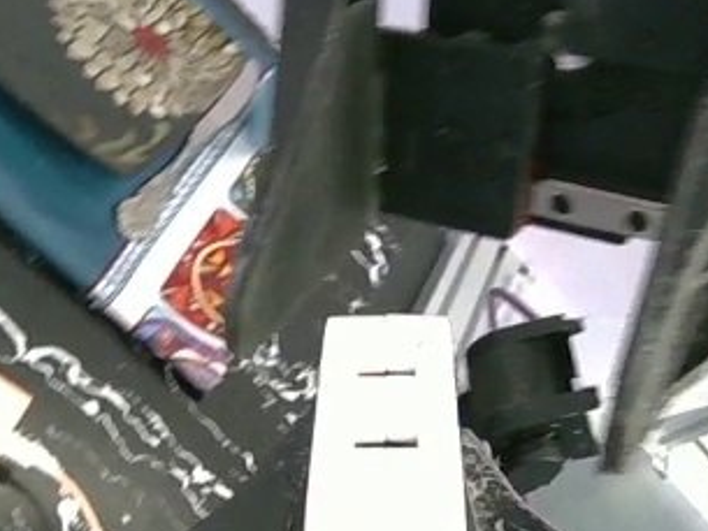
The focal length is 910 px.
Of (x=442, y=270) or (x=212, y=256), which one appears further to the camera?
(x=442, y=270)

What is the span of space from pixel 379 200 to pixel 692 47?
87 mm

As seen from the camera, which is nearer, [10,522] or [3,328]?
[10,522]

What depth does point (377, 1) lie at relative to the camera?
0.210 m

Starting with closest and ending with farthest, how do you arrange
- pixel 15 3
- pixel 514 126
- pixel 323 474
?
pixel 323 474
pixel 514 126
pixel 15 3

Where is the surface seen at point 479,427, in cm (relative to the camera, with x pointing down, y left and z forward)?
(9.3, -7.2, 51.0)

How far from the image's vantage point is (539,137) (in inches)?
8.96

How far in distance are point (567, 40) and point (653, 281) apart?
0.238 feet

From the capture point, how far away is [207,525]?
9.9 centimetres

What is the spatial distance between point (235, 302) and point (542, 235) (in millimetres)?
706

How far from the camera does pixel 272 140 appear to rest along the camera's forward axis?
19.3 centimetres

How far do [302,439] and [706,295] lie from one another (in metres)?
0.111

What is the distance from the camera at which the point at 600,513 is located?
0.744m

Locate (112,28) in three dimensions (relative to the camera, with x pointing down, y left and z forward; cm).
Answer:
(-15.3, 15.5, 60.7)

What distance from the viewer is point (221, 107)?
2.087 ft

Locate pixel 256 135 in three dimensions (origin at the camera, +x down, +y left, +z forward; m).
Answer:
(-0.093, 0.069, 0.665)

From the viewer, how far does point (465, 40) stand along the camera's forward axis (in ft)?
0.721

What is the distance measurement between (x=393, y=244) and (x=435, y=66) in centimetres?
51.1

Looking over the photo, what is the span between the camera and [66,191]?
0.517m

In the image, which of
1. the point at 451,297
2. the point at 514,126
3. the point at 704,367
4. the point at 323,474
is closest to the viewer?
the point at 323,474

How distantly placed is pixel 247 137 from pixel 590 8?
1.567 feet

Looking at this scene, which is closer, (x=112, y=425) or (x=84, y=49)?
(x=112, y=425)

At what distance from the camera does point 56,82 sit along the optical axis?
548 mm
